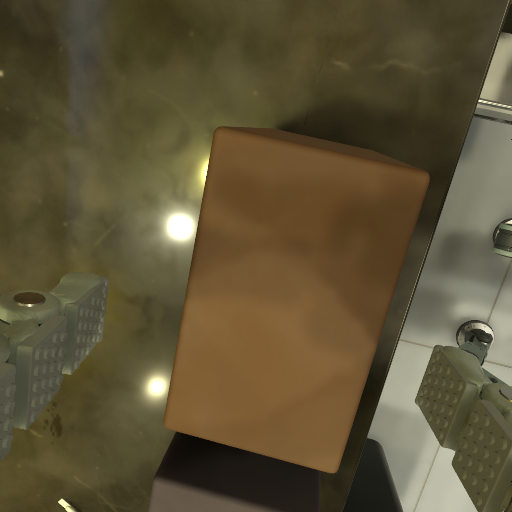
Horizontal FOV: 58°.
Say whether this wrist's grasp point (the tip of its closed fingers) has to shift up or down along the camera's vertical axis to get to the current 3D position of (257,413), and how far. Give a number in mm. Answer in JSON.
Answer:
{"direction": "down", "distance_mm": 33}

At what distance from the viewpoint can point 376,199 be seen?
0.154 m

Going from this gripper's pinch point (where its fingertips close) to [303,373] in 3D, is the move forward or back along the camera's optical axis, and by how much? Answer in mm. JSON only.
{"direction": "forward", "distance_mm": 28}

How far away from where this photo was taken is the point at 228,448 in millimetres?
225

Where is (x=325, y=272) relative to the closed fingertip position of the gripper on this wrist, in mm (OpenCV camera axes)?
(21, -24, 16)

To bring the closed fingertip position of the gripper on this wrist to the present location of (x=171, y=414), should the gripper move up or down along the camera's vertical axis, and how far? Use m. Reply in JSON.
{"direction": "down", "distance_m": 0.036}

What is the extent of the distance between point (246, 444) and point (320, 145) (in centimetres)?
12.3

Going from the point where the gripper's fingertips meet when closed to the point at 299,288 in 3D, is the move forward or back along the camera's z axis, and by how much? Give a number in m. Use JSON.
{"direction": "forward", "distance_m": 0.019}

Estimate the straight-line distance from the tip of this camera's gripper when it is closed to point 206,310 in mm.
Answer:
36

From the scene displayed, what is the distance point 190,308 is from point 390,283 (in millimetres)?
74

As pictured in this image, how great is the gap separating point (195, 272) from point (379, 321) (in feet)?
0.228

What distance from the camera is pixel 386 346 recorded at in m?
0.348

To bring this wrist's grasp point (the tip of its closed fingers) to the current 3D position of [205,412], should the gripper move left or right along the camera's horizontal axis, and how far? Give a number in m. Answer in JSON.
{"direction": "left", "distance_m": 0.024}

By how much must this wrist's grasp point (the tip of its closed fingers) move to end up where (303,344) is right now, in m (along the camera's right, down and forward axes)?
(0.014, 0.004, 0.025)

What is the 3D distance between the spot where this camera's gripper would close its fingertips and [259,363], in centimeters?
3.2

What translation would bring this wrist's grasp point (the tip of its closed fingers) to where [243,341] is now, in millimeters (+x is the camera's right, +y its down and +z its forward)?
(-8, 3, 28)

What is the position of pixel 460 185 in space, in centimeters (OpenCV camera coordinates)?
(50.2, -17.3, 112.5)

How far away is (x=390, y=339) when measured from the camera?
34.6cm

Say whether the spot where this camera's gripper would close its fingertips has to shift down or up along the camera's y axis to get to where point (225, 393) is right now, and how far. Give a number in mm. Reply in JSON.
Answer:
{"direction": "down", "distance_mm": 25}

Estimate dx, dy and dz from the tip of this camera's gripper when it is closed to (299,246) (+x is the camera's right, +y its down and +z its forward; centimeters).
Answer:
(1.2, -3.3, 1.5)
